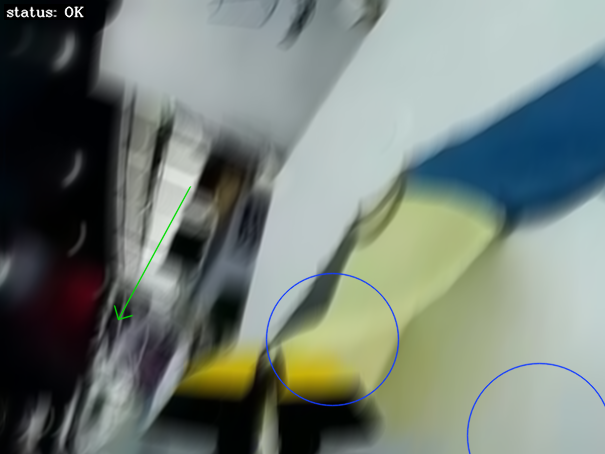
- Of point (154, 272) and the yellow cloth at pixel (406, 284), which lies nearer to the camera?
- Should be the yellow cloth at pixel (406, 284).
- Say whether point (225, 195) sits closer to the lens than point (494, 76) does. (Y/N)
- N
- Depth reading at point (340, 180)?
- Maybe 683 millimeters.
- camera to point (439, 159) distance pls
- Looks like 374 millimeters.
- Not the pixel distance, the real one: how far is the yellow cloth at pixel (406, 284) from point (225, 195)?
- Somewhere around 2544 millimeters.
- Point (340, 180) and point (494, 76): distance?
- About 412 millimeters apart.
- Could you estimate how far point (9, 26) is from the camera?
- About 1264 millimeters.
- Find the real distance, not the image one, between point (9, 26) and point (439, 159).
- That's roughly 2911 millimeters.
